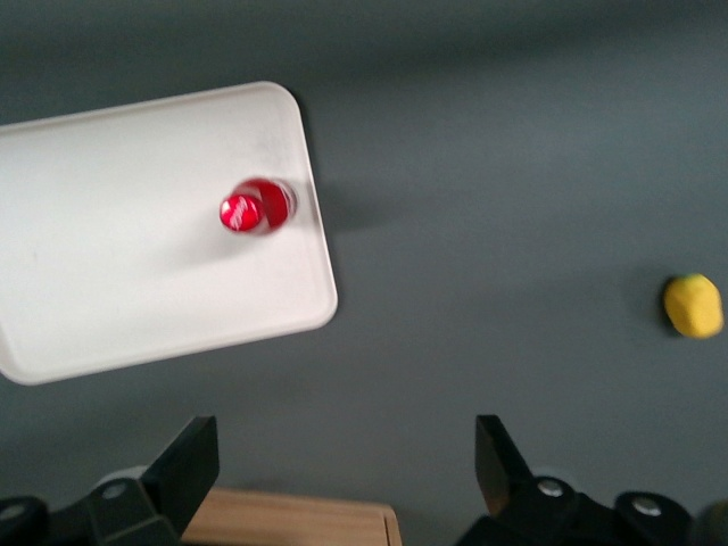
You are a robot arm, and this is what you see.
Is there a pale tray in this image? Return a boolean.
=> true
Can you tell how far the spot at column 385, row 348 is from the camera?
=> about 523 millimeters
Depth estimate for the coke bottle located at column 256, row 207, please.
=> about 304 millimeters
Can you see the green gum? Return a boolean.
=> false
depth of the spot at column 452, row 231
=> about 502 millimeters
